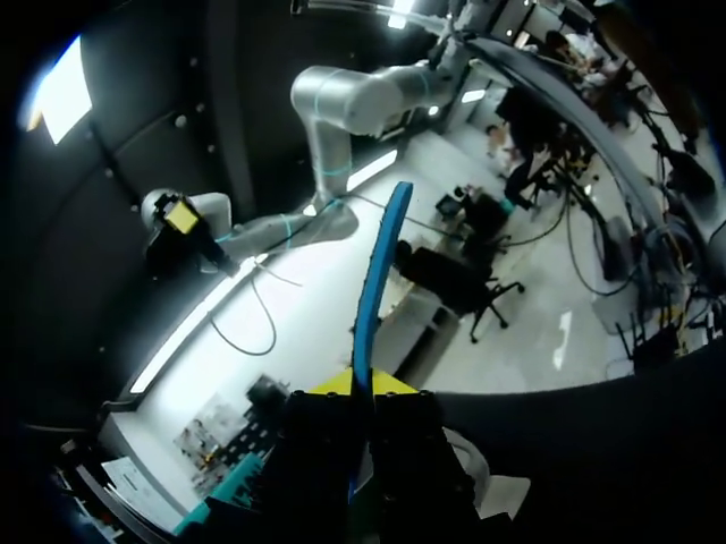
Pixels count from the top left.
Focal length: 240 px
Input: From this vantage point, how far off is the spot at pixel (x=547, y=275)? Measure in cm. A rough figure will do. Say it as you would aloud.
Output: One hundred forty-nine centimetres
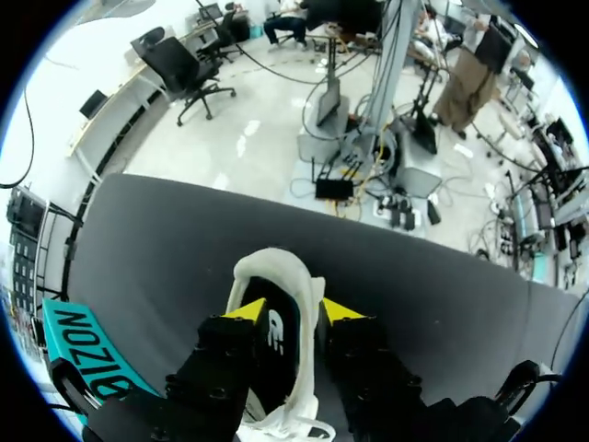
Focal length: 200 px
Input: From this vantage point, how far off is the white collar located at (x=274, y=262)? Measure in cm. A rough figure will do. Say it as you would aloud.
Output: Fourteen centimetres
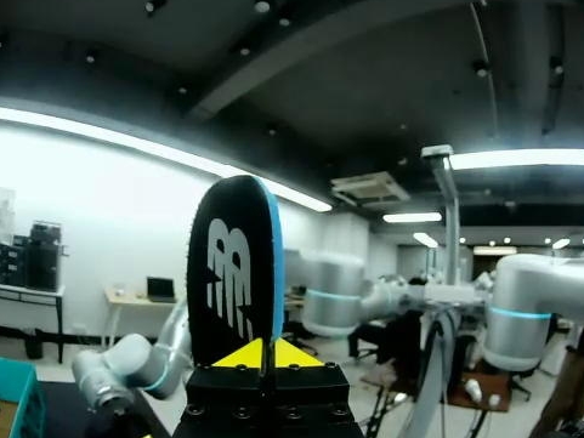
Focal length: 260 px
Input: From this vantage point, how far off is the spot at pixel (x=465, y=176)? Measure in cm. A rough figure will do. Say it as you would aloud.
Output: Three hundred thirty-seven centimetres
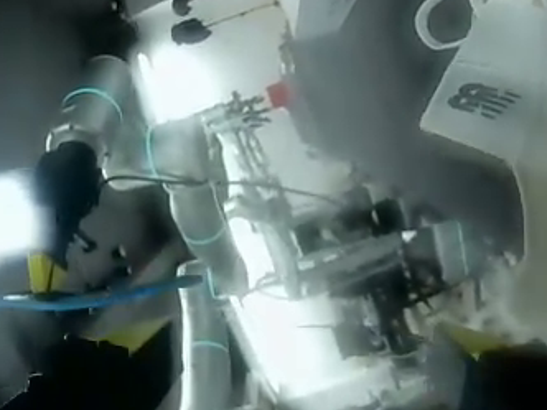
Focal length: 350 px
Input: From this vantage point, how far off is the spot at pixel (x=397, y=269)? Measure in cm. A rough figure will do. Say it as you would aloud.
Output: Two hundred nineteen centimetres
